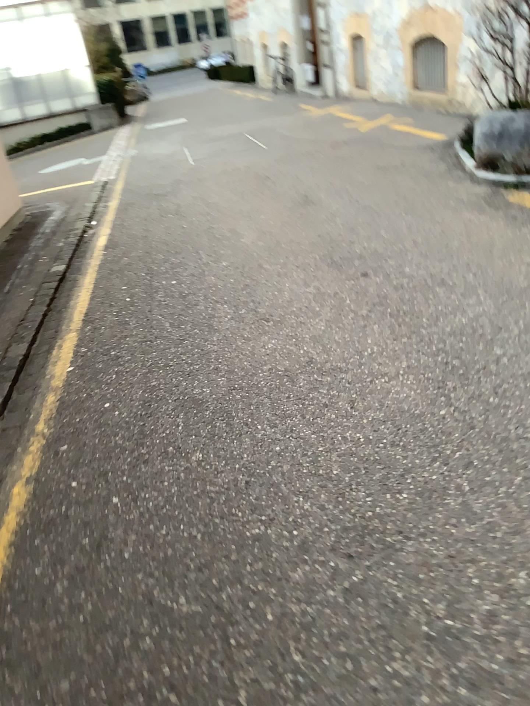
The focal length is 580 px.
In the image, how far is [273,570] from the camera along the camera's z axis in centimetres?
169

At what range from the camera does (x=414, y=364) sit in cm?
256

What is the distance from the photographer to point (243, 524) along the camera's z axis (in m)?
1.88

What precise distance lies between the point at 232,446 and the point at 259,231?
2837 mm

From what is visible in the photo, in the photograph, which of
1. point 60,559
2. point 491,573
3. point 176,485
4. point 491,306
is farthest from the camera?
point 491,306

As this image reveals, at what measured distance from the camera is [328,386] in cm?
253

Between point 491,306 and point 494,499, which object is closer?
point 494,499

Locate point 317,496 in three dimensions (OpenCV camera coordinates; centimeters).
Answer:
(18, 50, 193)

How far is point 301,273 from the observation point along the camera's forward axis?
383cm

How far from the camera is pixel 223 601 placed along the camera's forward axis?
162 cm

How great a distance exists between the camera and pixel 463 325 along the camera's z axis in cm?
278

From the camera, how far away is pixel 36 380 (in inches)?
123

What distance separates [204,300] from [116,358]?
30.0 inches

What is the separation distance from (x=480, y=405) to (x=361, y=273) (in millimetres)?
1606

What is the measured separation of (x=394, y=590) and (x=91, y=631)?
0.84m

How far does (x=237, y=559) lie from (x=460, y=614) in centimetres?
64

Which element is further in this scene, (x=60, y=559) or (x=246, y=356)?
(x=246, y=356)

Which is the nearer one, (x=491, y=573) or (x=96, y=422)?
(x=491, y=573)

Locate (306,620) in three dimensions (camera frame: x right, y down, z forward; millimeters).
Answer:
(111, 716, 1518)

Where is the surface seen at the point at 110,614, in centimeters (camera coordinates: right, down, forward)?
(-43, 77, 166)

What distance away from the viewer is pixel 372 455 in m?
2.06

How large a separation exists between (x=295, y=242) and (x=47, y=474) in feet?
8.74

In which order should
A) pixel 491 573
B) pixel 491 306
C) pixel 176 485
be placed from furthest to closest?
pixel 491 306 > pixel 176 485 > pixel 491 573
